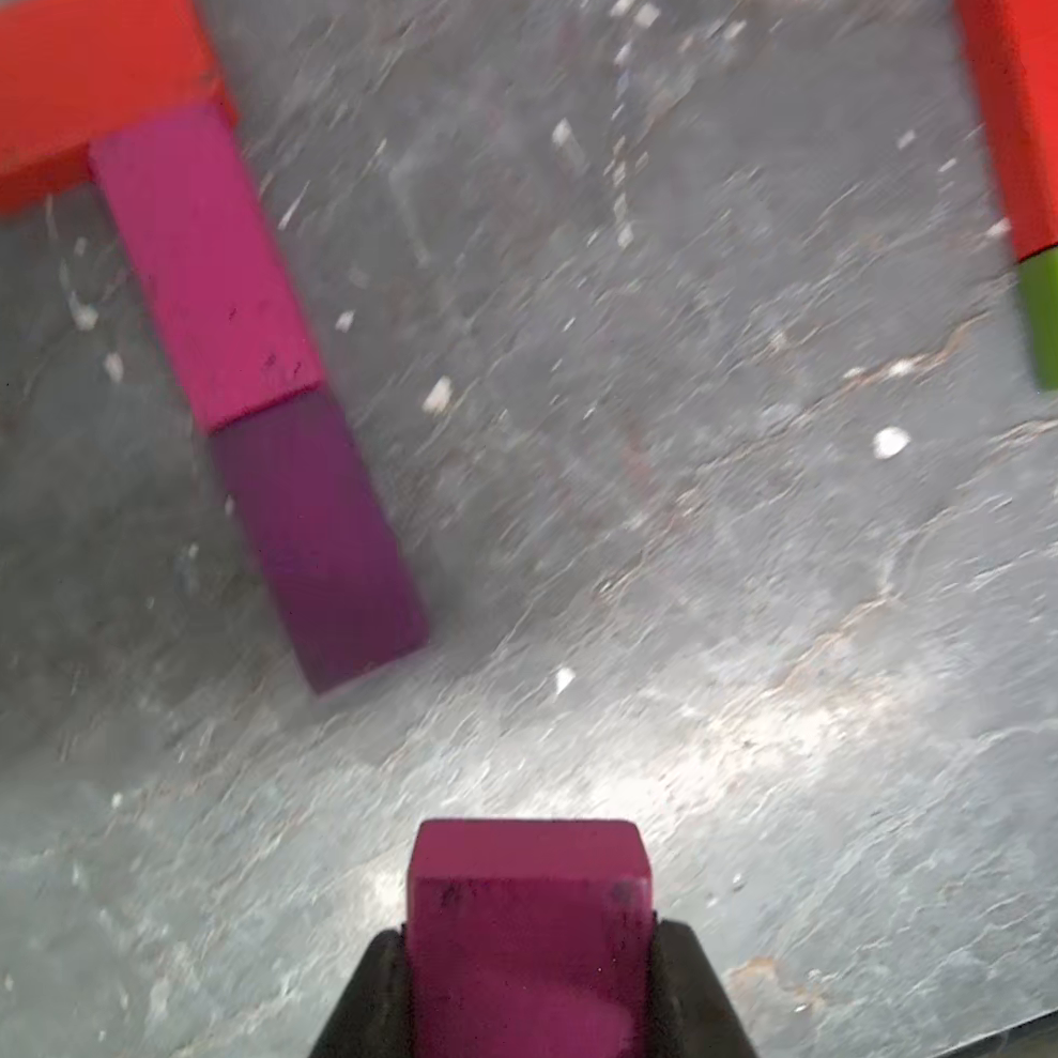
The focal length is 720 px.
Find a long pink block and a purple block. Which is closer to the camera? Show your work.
Long pink block: pixel (529, 901), depth ≈ 8.4 cm
Purple block: pixel (287, 459), depth ≈ 16.2 cm
Comparison: 8.4 < 16.2
Closer: long pink block
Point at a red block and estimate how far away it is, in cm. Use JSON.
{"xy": [1049, 18], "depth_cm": 16.1}
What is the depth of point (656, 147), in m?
0.173
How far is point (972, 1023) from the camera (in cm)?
19.3
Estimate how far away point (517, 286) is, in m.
0.174
